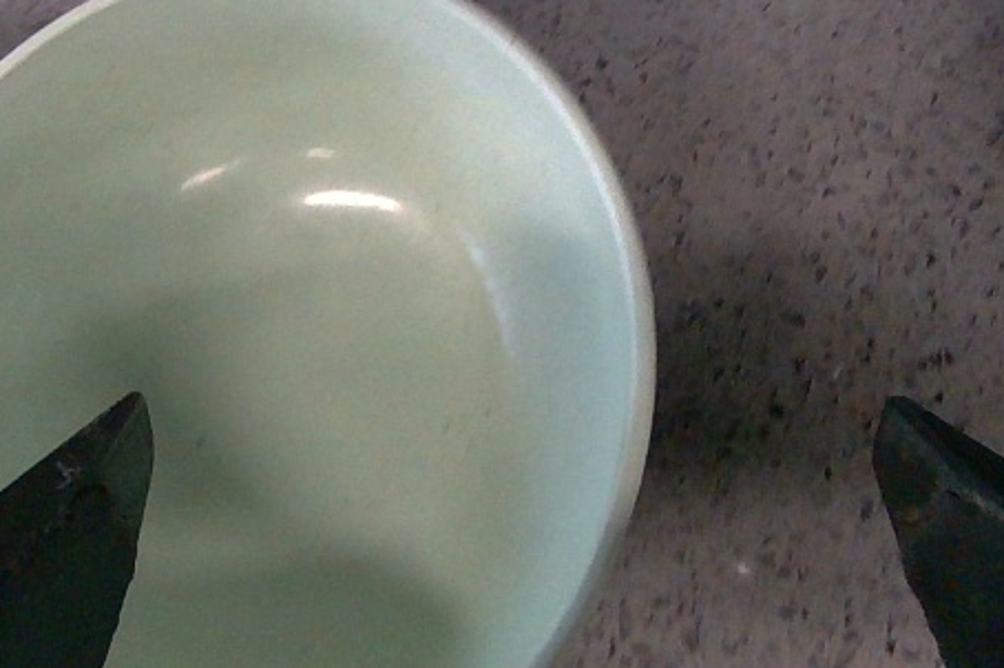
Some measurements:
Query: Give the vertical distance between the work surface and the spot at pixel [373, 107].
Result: about 26 millimetres
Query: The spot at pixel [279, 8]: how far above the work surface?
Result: about 52 millimetres
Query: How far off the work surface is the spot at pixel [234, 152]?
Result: about 19 millimetres
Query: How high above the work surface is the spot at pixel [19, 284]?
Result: about 32 millimetres
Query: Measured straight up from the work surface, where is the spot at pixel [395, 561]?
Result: about 0 millimetres
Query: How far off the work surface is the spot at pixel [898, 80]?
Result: about 0 millimetres
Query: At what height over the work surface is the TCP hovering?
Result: about 61 millimetres
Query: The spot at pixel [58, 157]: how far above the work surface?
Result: about 43 millimetres
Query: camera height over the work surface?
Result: about 162 millimetres
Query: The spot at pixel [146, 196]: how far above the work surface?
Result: about 21 millimetres
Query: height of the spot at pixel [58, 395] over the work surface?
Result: about 17 millimetres
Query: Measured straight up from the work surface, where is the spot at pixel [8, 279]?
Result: about 35 millimetres
